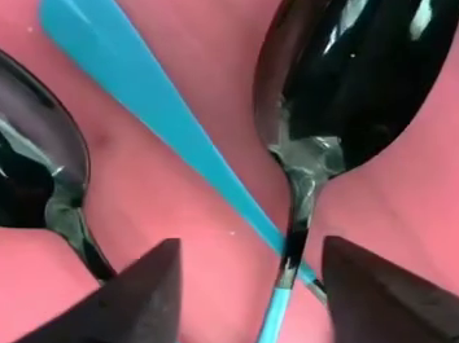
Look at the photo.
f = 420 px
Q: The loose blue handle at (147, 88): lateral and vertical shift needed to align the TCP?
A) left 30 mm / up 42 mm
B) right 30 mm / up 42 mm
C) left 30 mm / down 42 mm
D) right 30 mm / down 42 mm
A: A
